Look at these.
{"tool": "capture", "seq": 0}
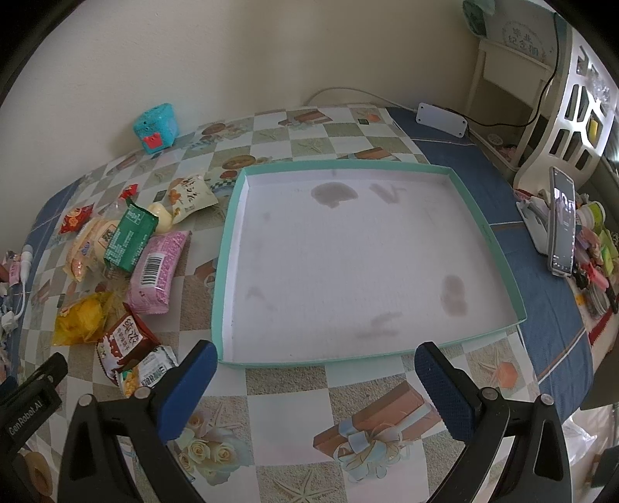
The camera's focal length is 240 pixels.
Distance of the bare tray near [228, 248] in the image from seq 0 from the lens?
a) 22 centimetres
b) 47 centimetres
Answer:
a) 22 centimetres
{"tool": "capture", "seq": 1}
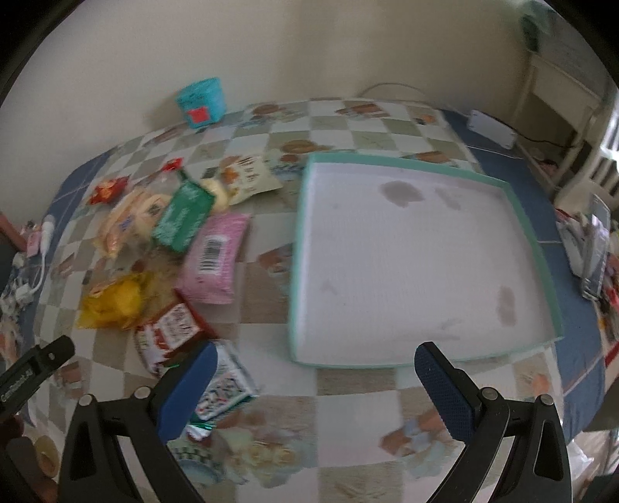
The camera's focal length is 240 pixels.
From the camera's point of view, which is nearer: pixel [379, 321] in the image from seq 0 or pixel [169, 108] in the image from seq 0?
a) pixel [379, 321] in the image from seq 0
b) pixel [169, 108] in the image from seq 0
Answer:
a) pixel [379, 321] in the image from seq 0
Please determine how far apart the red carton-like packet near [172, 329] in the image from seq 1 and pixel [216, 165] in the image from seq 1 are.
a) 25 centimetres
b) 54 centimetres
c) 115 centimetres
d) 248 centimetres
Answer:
a) 25 centimetres
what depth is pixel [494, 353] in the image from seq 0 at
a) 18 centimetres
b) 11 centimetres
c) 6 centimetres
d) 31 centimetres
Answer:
a) 18 centimetres
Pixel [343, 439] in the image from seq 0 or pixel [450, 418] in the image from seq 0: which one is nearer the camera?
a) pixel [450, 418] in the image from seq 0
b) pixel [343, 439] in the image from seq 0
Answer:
a) pixel [450, 418] in the image from seq 0
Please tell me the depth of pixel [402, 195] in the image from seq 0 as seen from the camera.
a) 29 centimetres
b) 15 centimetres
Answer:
a) 29 centimetres
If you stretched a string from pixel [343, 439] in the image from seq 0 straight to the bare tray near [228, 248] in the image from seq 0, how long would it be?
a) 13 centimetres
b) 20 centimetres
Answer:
b) 20 centimetres
